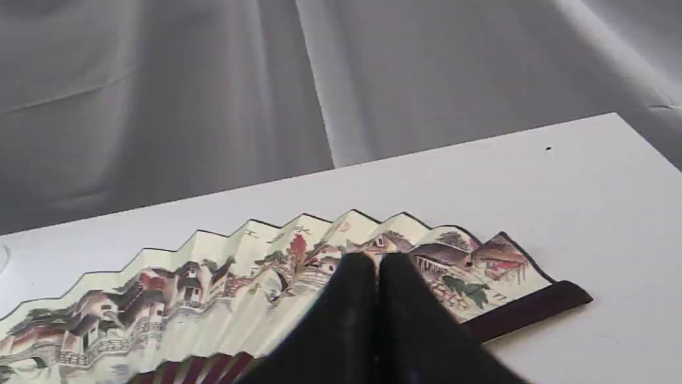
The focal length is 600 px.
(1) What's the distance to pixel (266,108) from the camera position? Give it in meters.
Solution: It's about 1.02 meters away.
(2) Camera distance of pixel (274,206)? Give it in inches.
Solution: Pixel (274,206) sits about 26 inches away.
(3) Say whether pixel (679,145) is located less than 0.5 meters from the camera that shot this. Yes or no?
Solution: No.
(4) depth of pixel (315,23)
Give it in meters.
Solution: It's roughly 0.95 meters from the lens.
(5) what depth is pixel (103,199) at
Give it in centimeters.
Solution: I'd say 109 centimeters.
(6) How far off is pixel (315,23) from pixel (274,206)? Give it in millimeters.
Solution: It comes to 405 millimeters.
